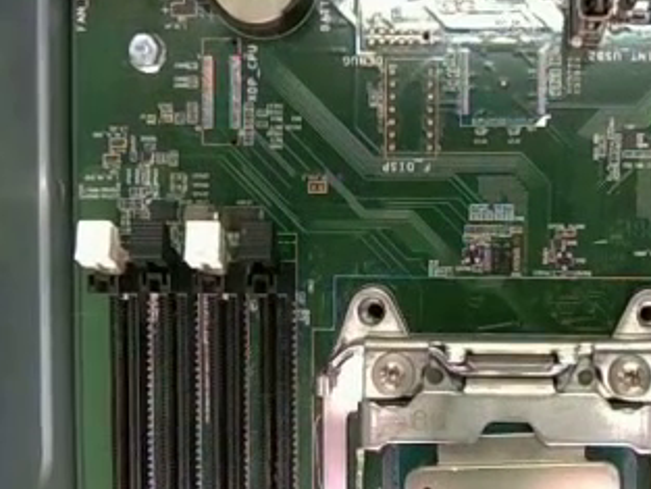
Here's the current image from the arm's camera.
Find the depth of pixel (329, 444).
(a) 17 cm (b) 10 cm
a
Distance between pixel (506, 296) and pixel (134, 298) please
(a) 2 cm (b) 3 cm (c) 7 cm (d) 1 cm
c
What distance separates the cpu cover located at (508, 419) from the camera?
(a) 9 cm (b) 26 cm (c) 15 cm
c
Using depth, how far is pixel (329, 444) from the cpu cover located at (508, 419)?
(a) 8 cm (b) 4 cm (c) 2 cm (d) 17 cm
b
